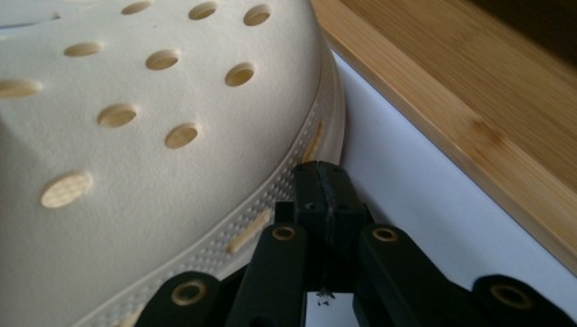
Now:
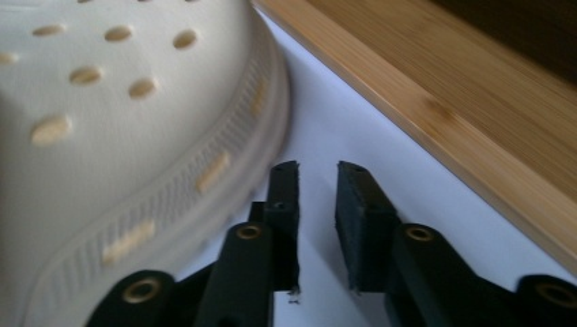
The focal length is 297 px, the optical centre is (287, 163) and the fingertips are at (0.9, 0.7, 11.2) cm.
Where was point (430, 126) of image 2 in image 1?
[476, 150]
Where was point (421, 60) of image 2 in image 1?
[466, 74]
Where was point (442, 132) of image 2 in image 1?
[490, 159]
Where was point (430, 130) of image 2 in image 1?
[476, 155]
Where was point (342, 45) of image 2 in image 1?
[379, 54]
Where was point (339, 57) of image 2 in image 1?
[376, 67]
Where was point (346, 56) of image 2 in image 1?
[384, 66]
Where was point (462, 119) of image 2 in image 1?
[512, 143]
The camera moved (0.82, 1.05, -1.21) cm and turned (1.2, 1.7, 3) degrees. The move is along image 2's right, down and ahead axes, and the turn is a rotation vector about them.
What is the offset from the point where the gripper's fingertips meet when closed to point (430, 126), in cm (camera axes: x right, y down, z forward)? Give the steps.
Same point in image 1: (476, 150)
Lens distortion: small
With the camera's turn undone = (476, 150) rotated by (-1.2, -1.7, -3) degrees = (463, 147)
Shift in x = 463 − 430 = 33 px
Pixels from centre = 463 − 287 = 176 px
Depth = (focal length × move right − pixels from centre × move ahead) ÷ shift = (297 × 0.82 − 176 × (-1.21)) ÷ 33 = (243.54 − (-212.96)) ÷ 33 = 456.5 ÷ 33 = 13.8 cm
Right of the camera = (x − centre x) × depth ÷ focal length = (430 − 287) × 13.8 ÷ 297 = 6.6 cm
Down from the camera = (y − centre y) × depth ÷ focal length = (126 − 163) × 13.8 ÷ 297 = -1.7 cm
Offset = (right, down, depth) − fingertips = (6.6, -1.7, 13.8) − (0.9, 0.7, 11.2) = (5.7, -2.4, 2.6) cm
Would the fingertips close on that exact spot? no
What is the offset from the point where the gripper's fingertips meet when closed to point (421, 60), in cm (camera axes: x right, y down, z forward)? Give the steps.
Same point in image 1: (466, 74)
Lens distortion: small
With the camera's turn undone = (466, 74) rotated by (-1.2, -1.7, -3) degrees = (449, 73)
Shift in x = 449 − 421 = 28 px
Pixels from centre = 449 − 287 = 162 px
Depth = (focal length × move right − pixels from centre × move ahead) ÷ shift = (297 × 0.82 − 162 × (-1.21)) ÷ 28 = (243.54 − (-196.02)) ÷ 28 = 439.56 ÷ 28 = 15.7 cm
Right of the camera = (x − centre x) × depth ÷ focal length = (421 − 287) × 15.7 ÷ 297 = 7.1 cm
Down from the camera = (y − centre y) × depth ÷ focal length = (60 − 163) × 15.7 ÷ 297 = -5.4 cm
Offset = (right, down, depth) − fingertips = (7.1, -5.4, 15.7) − (0.9, 0.7, 11.2) = (6.2, -6.1, 4.5) cm
Would the fingertips close on that exact spot? no
